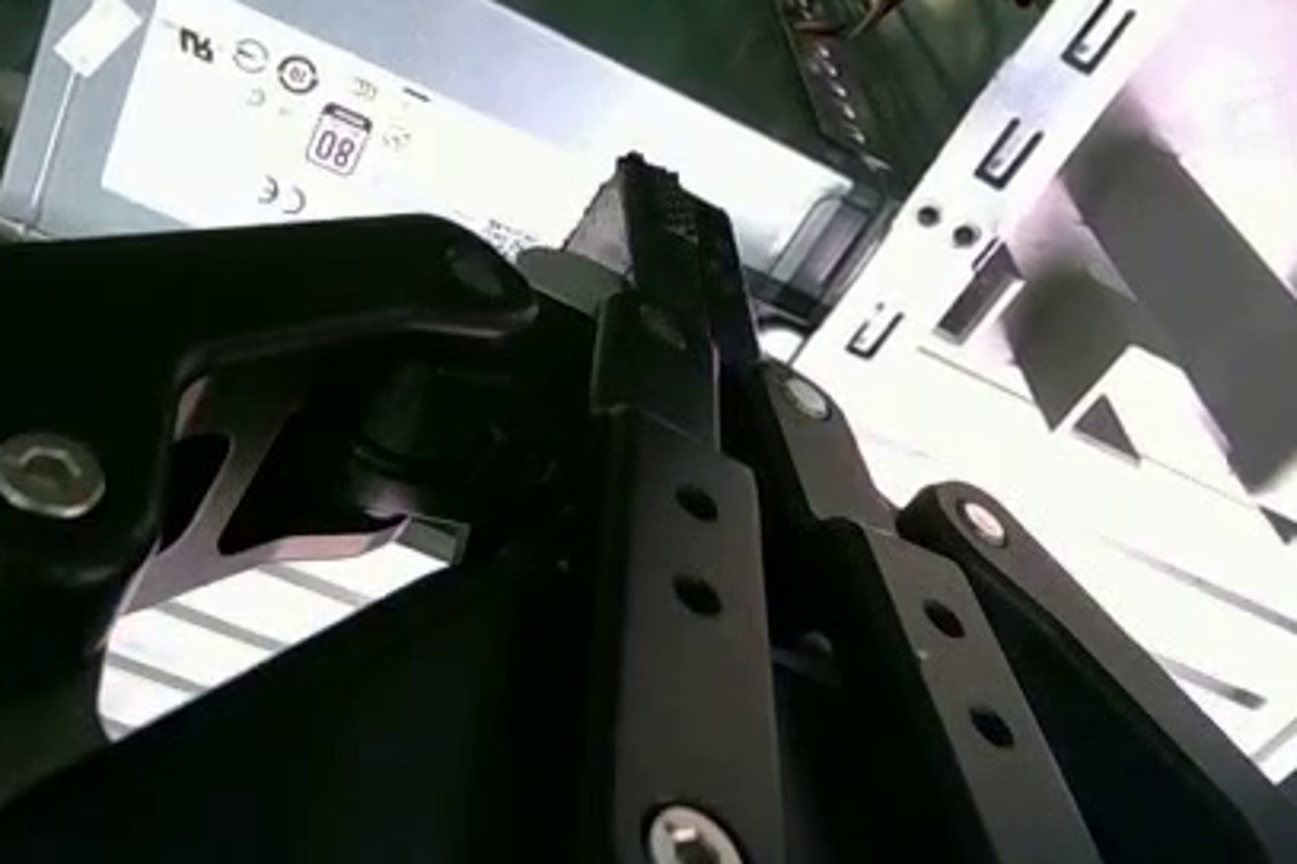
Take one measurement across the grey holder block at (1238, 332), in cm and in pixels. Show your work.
Physical size ≈ 3.0 cm
Endpoints: (1187, 378), (1287, 289)
Size in the image = √((1287 − 1187)² + (378 − 289)²) = 134 px
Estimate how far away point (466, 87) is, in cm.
21.0
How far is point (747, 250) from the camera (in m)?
0.223
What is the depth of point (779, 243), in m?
0.222
